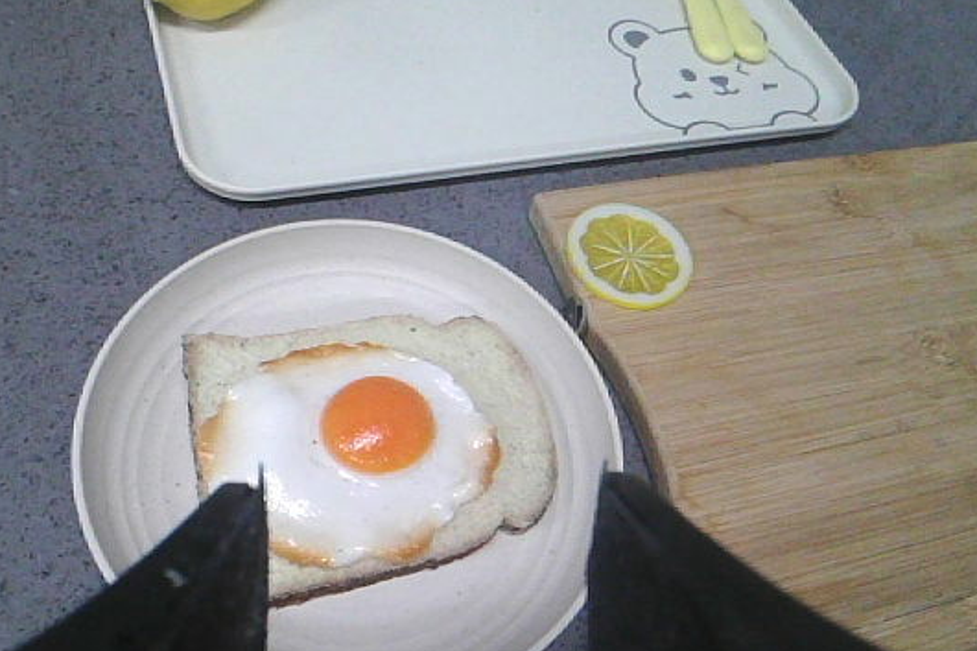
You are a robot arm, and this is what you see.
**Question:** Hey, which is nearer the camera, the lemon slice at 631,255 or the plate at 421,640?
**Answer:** The plate.

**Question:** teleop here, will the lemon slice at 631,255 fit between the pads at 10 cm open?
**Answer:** Yes.

